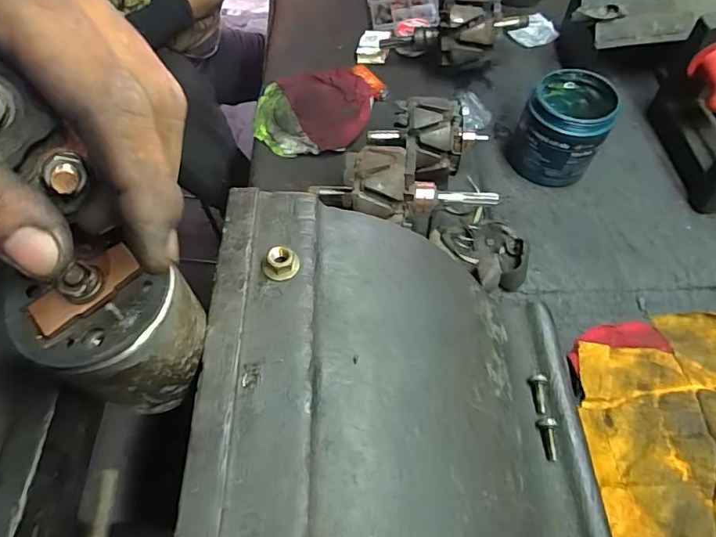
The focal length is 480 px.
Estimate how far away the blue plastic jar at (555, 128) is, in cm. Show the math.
Edges: (593, 72), (532, 183)
Actual span ≈ 14.7 cm
Span in pixels = √((593 - 532)² + (183 - 72)²) = 127 px
Distance = focal length × actual span / span in pixels = 480 × 14.7 / 127 = 55.6 cm
